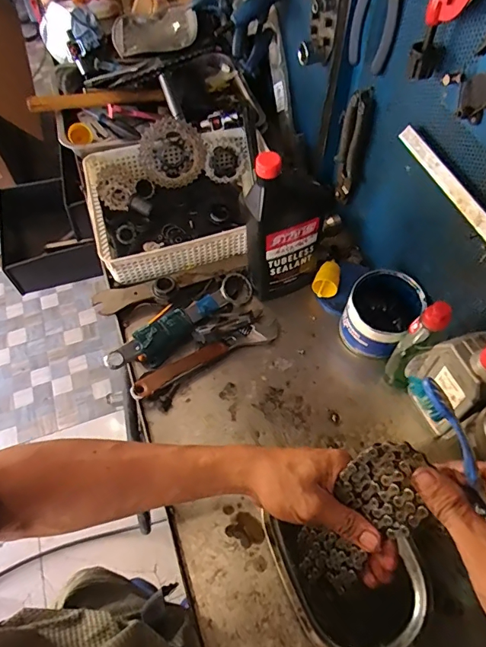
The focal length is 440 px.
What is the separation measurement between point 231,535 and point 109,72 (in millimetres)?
854

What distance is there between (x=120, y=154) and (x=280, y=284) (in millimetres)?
381

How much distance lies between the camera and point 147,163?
80.4cm

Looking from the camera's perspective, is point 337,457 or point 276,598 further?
point 276,598

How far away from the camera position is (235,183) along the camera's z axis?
0.854 m

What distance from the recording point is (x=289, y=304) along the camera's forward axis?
0.715 metres

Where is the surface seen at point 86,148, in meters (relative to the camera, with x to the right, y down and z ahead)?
(-0.281, -0.314, 0.784)

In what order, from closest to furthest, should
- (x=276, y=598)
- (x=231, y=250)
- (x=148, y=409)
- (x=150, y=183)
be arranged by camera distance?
(x=276, y=598), (x=148, y=409), (x=231, y=250), (x=150, y=183)

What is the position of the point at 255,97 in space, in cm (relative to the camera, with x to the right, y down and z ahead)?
(2.6, -46.6, 90.0)

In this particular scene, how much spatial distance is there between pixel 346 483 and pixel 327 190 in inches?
21.05

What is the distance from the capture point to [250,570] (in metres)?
0.513

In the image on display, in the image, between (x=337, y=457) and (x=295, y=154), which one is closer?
(x=337, y=457)

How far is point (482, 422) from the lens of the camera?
0.433m

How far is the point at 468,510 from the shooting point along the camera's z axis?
0.291m

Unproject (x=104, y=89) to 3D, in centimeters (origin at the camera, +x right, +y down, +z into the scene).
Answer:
(-26.5, -44.8, 83.5)

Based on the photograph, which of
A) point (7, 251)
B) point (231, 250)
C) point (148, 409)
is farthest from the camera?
point (7, 251)

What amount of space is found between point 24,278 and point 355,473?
3.630 feet

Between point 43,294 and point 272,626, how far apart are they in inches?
62.69

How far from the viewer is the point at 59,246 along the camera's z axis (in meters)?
1.245

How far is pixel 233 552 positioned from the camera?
0.521 m

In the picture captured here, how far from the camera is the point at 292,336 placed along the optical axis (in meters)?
0.683

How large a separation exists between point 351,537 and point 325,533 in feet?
0.148
